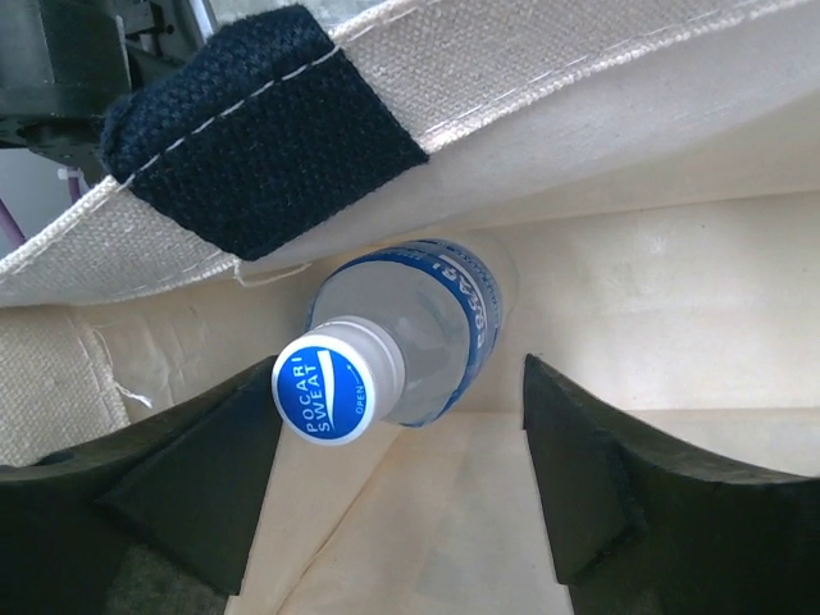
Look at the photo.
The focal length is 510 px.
lateral move to align with the canvas bag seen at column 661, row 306: 144 mm to the right
the canvas bag approach depth from the fingertips: 104 mm
camera-to-Pocari Sweat bottle cap distance: 121 mm
sideways alignment to the Pocari Sweat bottle cap: 14 mm to the left
